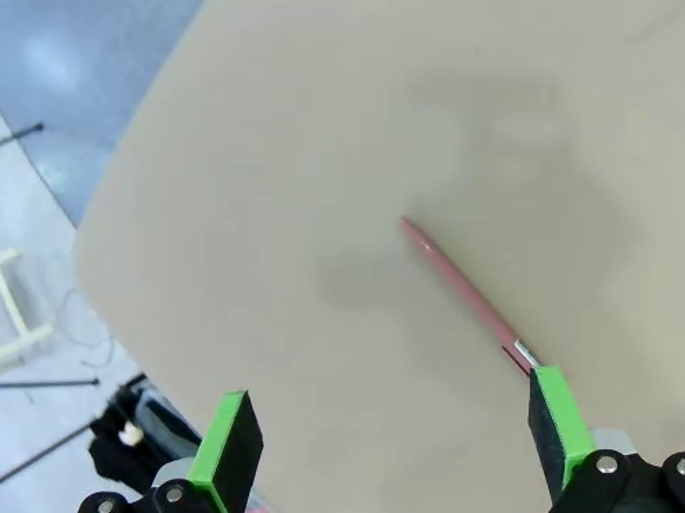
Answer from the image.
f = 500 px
### Estimate the extra distance from the camera to the surface at 148,85 compared with the surface at 274,281. I need it in inches. Reply in plain English.
Depth-wise, the surface at 148,85 exceeds the surface at 274,281 by 45.2 inches.

### distance camera the surface at 670,173
I need it in inches. Reply in plain English.
The image puts the surface at 670,173 at a depth of 9.1 inches.

### For this image, determine the depth of the surface at 646,238. I need it in inches. Reply in plain English.
The image puts the surface at 646,238 at a depth of 9.5 inches.

### So which is further, the surface at 446,310 or the surface at 108,111? Reply in plain English.
Seen from the camera, of the surface at 446,310 and the surface at 108,111 the further one is the surface at 108,111.

### Is it more than 100 inches from the camera to the surface at 57,123? Yes or no?
No.

### Using depth, how far is the surface at 148,85 from the surface at 57,123? I need it in inches. Reply in plain English.
Going straight from the surface at 148,85 to the surface at 57,123 covers 20.6 inches.

